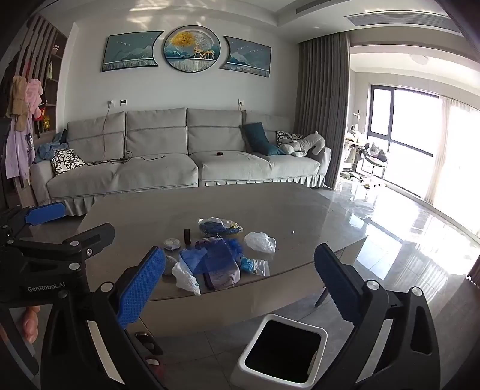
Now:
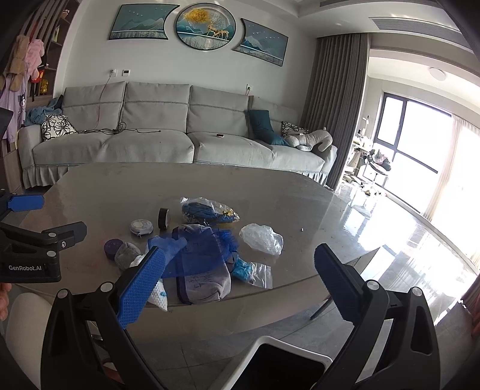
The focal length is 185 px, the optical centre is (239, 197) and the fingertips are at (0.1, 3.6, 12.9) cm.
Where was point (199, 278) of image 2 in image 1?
[218, 272]
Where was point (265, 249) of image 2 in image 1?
[263, 249]
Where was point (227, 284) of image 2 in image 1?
[237, 274]
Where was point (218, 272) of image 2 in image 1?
[231, 268]
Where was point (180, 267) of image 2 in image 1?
[205, 267]
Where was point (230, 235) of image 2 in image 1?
[237, 242]
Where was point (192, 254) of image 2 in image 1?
[211, 258]
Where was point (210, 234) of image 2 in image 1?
[223, 243]
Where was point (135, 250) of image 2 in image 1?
[172, 259]
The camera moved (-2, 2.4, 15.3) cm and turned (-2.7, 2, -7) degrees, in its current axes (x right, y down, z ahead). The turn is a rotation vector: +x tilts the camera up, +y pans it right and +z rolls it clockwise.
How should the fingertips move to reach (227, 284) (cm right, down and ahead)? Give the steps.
Same point in image 1: (237, 274)
Lens distortion: small
Corrected for the turn = (237, 274) rotated by (2.7, -2, 7) degrees = (222, 263)
Shift in y = 263 - 284 = -21 px
Pixels from centre = 263 - 197 = 66 px
Depth = (focal length · move down - pixels from centre · move ahead) / shift = (185 · 2.4 - 66 · 15.3) / (-21) = (444 - 1009.8) / (-21) = -565.8 / (-21) = 26.9 cm
Right of the camera ≈ -1.9 cm
Down from the camera ≈ 13.7 cm
Offset = (right, down, depth) - fingertips = (-1.9, 13.7, 26.9) - (0.1, 3.6, 12.9) = (-2.0, 10.1, 14.0) cm
Would closing now pinch that exact spot? no
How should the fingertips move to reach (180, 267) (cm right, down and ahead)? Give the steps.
Same point in image 1: (205, 267)
Lens distortion: small
Corrected for the turn = (205, 267) rotated by (2.7, -2, 7) degrees = (191, 253)
Shift in y = 253 - 267 = -14 px
Pixels from centre = 253 - 197 = 56 px
Depth = (focal length · move down - pixels from centre · move ahead) / shift = (185 · 2.4 - 56 · 15.3) / (-14) = (444 - 856.8) / (-14) = -412.8 / (-14) = 29.5 cm
Right of the camera ≈ -10.2 cm
Down from the camera ≈ 12.1 cm
Offset = (right, down, depth) - fingertips = (-10.2, 12.1, 29.5) - (0.1, 3.6, 12.9) = (-10.3, 8.5, 16.6) cm
Would closing now pinch that exact spot? no
